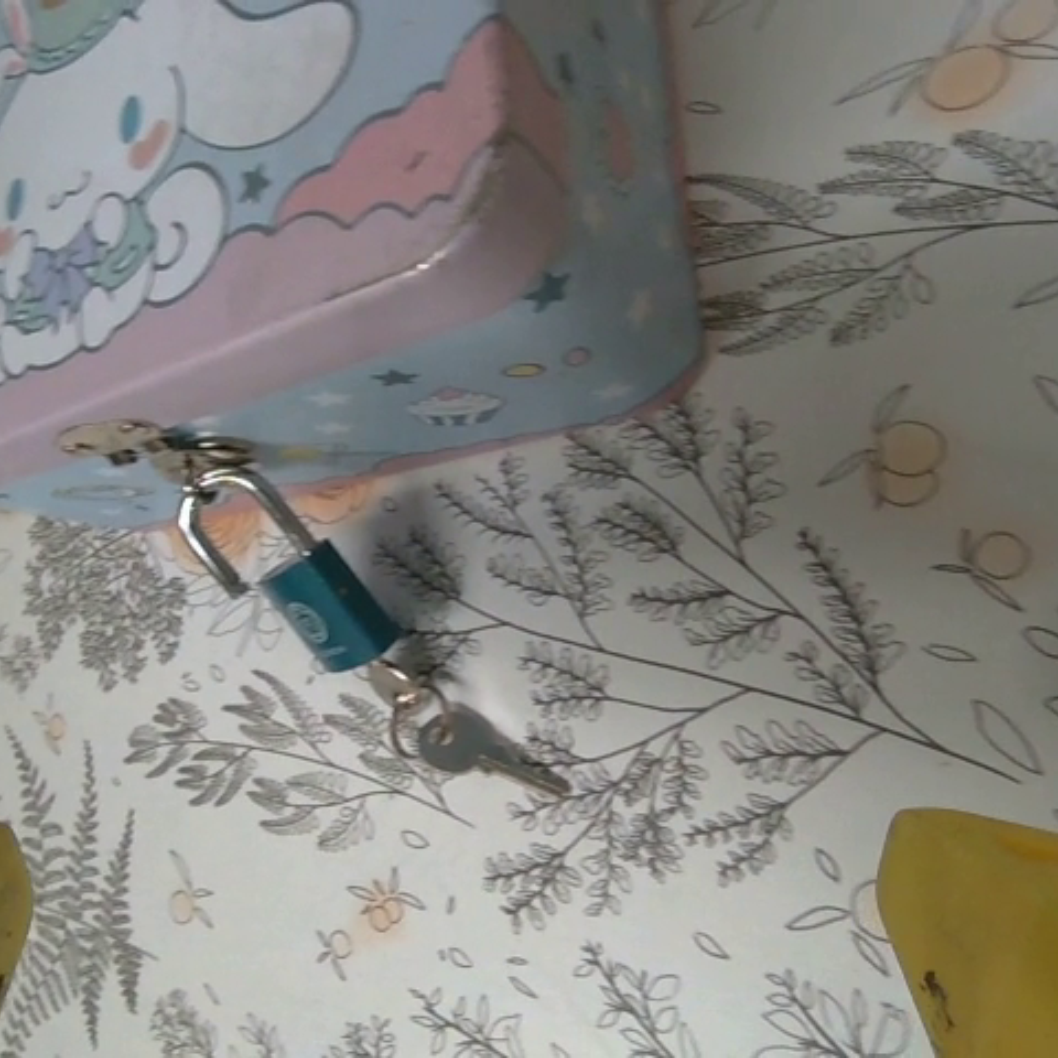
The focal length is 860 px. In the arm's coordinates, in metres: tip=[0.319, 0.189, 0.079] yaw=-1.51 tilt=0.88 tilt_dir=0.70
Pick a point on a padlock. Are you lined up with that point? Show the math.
Padlock: at (320, 596)
Going straight down, the gripper lands at: (679, 806)
Offset right in the image ≈ -0.057 m
Offset up in the image ≈ 0.039 m
Image right, in the arm's axes = (cos(yaw), sin(yaw)) = (cos(-1.51), sin(-1.51)) = (0.061, -0.998)
Image up, in the arm's axes = (-sin(yaw), cos(yaw)) = (0.998, 0.061)
Move = offset right * image right + offset up * image up = -0.057 * (0.061, -0.998) + 0.039 * (0.998, 0.061) = (0.035, 0.059) m
Goal = tip + move = (0.319, 0.189) + (0.035, 0.059) = (0.354, 0.248) m
Distance to move = sqrt(0.035^2 + 0.059^2) = 0.069 m
Lined up (within 0.02 m)? 0.069 >= 0.02, so no
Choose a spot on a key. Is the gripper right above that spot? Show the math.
Key: at (459, 743)
Going straight down, the gripper lands at: (679, 806)
Offset right in the image ≈ -0.044 m
Offset up in the image ≈ 0.011 m
Image right, in the arm's axes = (cos(yaw), sin(yaw)) = (cos(-1.51), sin(-1.51)) = (0.061, -0.998)
Image up, in the arm's axes = (-sin(yaw), cos(yaw)) = (0.998, 0.061)
Move = offset right * image right + offset up * image up = -0.044 * (0.061, -0.998) + 0.011 * (0.998, 0.061) = (0.008, 0.045) m
Goal = tip + move = (0.319, 0.189) + (0.008, 0.045) = (0.327, 0.234) m
Distance to move = sqrt(0.008^2 + 0.045^2) = 0.046 m
Lined up (within 0.02 m)? 0.046 >= 0.02, so no
